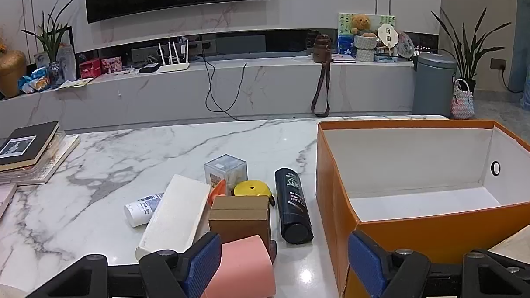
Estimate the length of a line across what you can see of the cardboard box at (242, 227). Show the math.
Physical span ≈ 6.0 cm
Opposite edges: (209, 227), (270, 228)
Apparent span = √((270 - 209)² + (228 - 227)²) = 61 px
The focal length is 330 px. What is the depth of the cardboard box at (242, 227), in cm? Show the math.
Distance = focal length · physical span / apparent span = 330 · 6.0 / 61 = 32.5 cm
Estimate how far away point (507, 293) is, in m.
0.070
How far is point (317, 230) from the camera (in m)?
0.424
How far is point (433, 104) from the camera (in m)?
1.743
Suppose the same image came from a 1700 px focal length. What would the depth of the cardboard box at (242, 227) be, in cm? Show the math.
Distance = focal length · physical span / apparent span = 1700 · 6.0 / 61 = 167.2 cm
